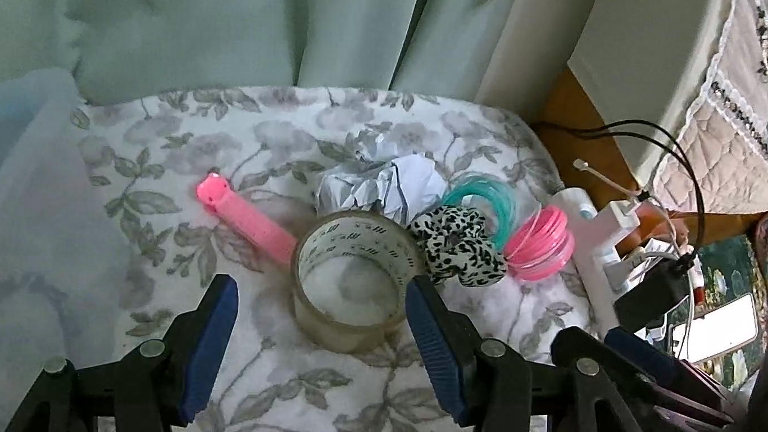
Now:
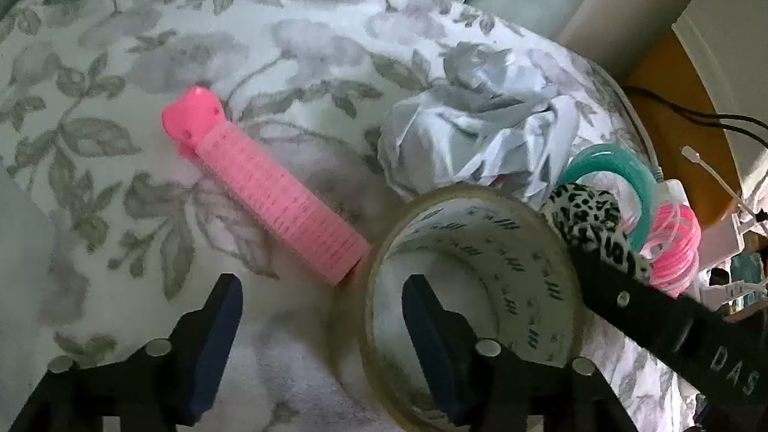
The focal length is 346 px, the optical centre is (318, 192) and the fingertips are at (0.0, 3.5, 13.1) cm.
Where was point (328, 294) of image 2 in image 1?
[289, 279]
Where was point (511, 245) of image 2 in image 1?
[388, 242]
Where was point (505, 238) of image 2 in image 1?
[383, 239]
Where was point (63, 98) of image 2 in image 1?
[122, 178]
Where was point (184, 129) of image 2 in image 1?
[207, 197]
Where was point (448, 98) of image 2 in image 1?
[349, 167]
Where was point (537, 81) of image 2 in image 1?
[395, 148]
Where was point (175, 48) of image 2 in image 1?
[193, 145]
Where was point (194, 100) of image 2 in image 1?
[212, 181]
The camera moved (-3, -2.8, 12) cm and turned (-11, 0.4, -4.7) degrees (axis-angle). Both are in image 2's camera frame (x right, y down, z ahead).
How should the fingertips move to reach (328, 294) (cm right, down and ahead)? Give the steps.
Match in image 1: (289, 279)
Lens distortion: small
With the camera's turn undone = (289, 279) rotated by (11, -0.4, 4.7) degrees = (283, 208)
Disparity in y = 208 − 294 = -86 px
Pixels from centre = 208 − 192 = 16 px
Depth = (focal length × move down − pixels from centre × move ahead) / disparity = (346 × (-2.8) − 16 × 12) / (-86) = (-968.8 − 192) / (-86) = -1160.8 / (-86) = 13.5 cm
Right of the camera = (x − centre x) × depth / focal length = (328 − 318) × 13.5 / 346 = 0.4 cm
Down from the camera = (y − centre y) × depth / focal length = (294 − 192) × 13.5 / 346 = 4.0 cm
From the fingertips = (right, down, depth) − fingertips = (0.4, 4.0, 13.5) − (0.0, 3.5, 13.1) = (0.4, 0.5, 0.4) cm
Between the fingers? yes
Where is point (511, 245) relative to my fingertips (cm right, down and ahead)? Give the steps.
Match in image 1: (388, 242)
Lens distortion: too large to triangulate
Depth by eye ≈ 11.6 cm
Right of the camera ≈ 7.3 cm
Down from the camera ≈ 2.0 cm
From the fingertips = (right, down, depth) − fingertips = (7.3, 2.0, 11.6) − (0.0, 3.5, 13.1) = (7.3, -1.5, -1.5) cm
Between the fingers? no
